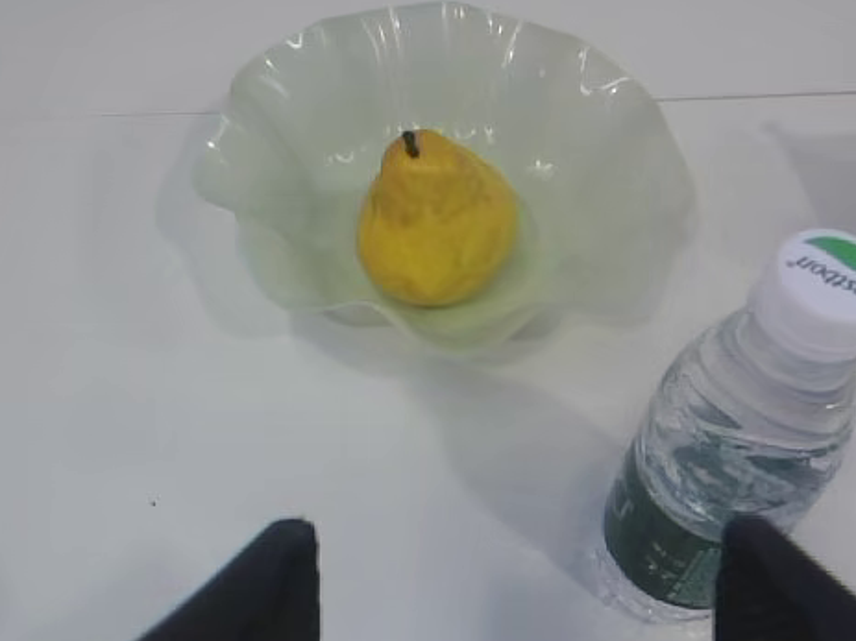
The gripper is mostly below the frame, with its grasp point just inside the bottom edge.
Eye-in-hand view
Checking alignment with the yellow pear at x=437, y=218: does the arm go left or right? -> I'd say left.
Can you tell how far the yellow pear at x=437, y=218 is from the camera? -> It's about 14.8 in away.
